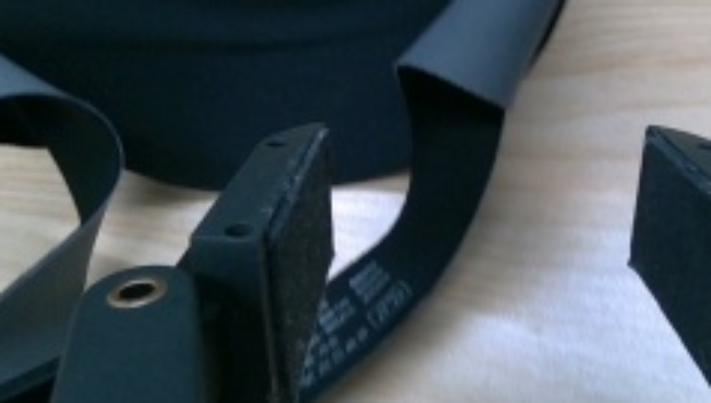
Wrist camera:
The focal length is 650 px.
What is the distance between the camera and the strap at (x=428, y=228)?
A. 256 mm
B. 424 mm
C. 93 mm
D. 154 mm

D. 154 mm

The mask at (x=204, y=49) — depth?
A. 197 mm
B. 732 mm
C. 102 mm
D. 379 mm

A. 197 mm

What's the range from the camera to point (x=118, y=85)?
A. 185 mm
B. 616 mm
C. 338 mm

A. 185 mm

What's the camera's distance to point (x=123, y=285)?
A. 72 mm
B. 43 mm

A. 72 mm

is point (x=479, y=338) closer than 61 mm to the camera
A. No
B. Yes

A. No

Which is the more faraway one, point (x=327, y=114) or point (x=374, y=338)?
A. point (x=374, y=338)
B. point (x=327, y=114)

B. point (x=327, y=114)

